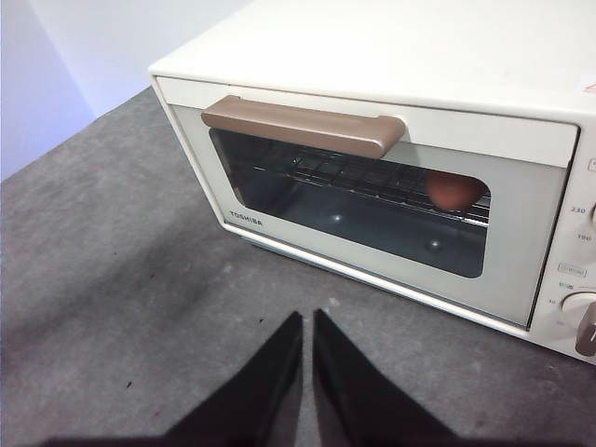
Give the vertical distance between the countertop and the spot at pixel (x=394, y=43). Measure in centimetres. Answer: 20.2 centimeters.
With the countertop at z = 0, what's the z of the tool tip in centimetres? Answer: 20.5 centimeters.
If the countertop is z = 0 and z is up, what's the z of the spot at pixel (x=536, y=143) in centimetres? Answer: 18.5 centimeters.
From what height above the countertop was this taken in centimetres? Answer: 30.8 centimeters.
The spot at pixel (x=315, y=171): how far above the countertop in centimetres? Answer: 3.1 centimeters.
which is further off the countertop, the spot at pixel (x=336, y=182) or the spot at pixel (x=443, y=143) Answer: The spot at pixel (x=443, y=143).
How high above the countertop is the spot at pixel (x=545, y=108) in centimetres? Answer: 20.1 centimeters.
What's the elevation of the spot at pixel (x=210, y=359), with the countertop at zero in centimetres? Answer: 0.0 centimeters.
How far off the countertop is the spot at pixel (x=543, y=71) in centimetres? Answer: 20.2 centimeters.
